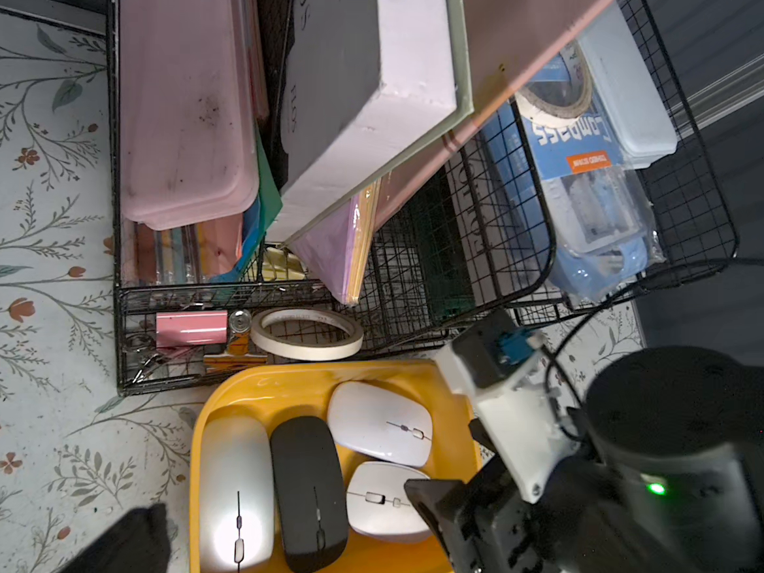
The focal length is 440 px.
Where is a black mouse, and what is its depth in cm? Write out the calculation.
Location: (304, 463)
Edges: (276, 498), (344, 489)
Apparent size = sqrt((344 - 276)**2 + (498 - 489)**2) = 69 px
Actual size ~ 5.6 cm
Distance = focal length * actual size / apparent size = 440 * 5.6 / 69 = 35.7 cm
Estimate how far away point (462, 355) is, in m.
0.241
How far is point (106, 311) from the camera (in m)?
0.335
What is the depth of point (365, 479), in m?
0.384
